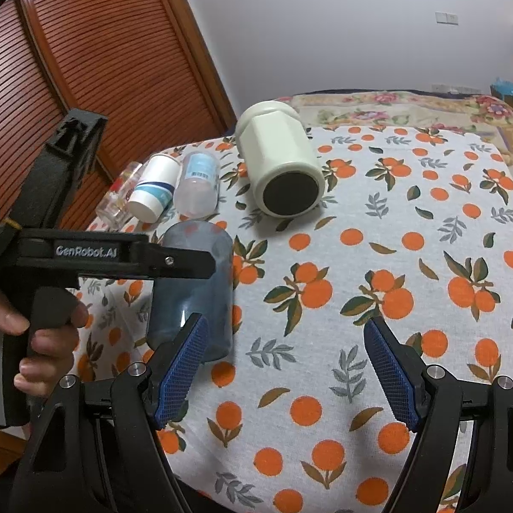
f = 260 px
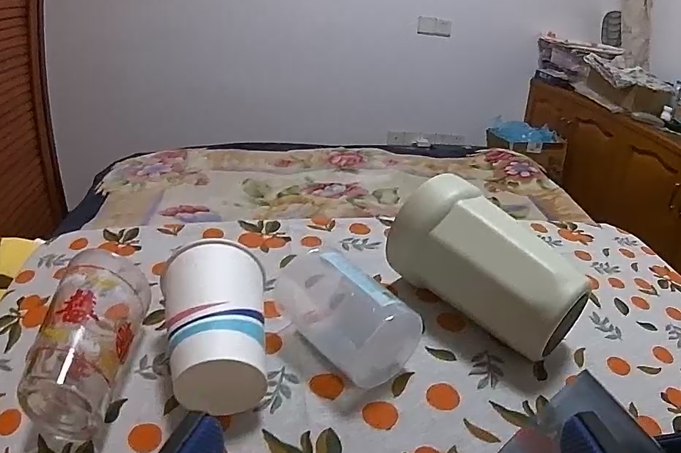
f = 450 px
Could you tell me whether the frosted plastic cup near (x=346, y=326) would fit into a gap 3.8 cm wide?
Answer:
no
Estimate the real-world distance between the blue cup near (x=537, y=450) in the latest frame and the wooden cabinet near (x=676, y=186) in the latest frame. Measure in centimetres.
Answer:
160.2
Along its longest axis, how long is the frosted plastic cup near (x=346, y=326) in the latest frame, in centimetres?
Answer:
9.7
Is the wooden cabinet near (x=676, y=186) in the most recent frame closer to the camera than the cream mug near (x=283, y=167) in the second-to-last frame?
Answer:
no
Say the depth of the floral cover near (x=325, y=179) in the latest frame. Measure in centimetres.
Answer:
121.9
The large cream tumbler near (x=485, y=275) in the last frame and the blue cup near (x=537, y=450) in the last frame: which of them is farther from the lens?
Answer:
large cream tumbler
